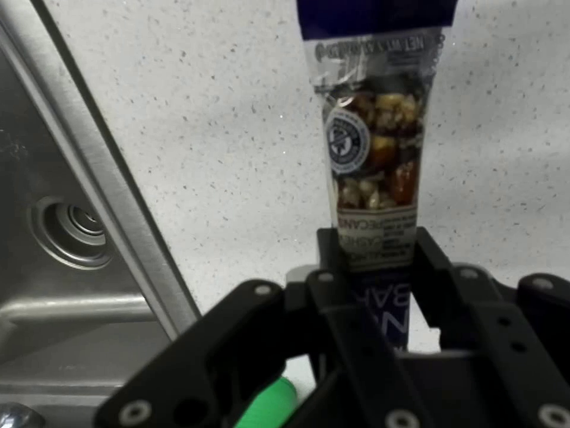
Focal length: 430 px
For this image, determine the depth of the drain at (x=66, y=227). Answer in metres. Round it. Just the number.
0.58
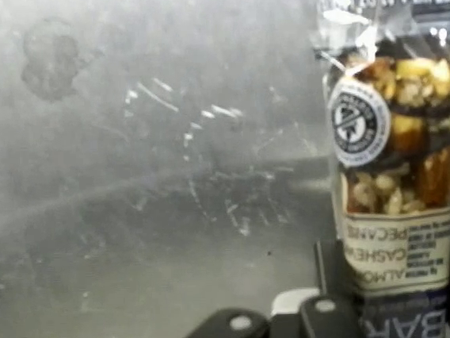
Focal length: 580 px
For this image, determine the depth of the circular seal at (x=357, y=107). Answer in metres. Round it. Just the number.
0.13
